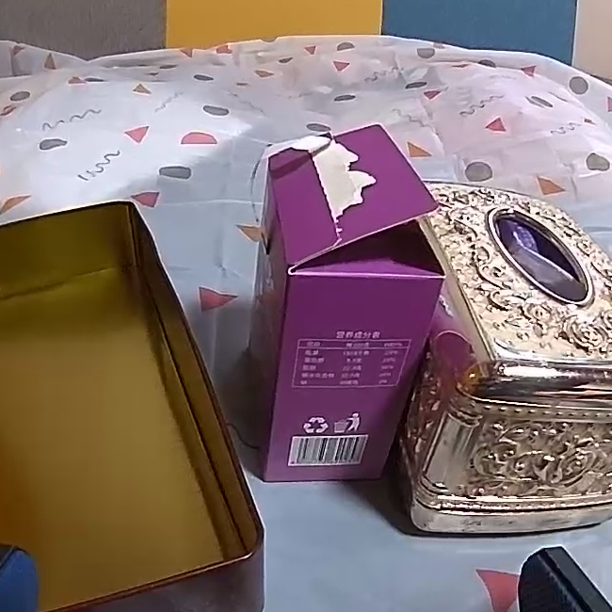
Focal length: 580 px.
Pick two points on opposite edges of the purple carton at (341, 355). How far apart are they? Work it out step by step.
Real span ≈ 16.4 cm
Edges: (330, 479), (364, 127)
Apparent span = sqrt((364 - 330)^2 + (479 - 127)^2) = 354 px
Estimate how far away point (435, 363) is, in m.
0.218
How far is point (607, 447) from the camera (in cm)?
21.4
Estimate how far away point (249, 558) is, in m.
0.178
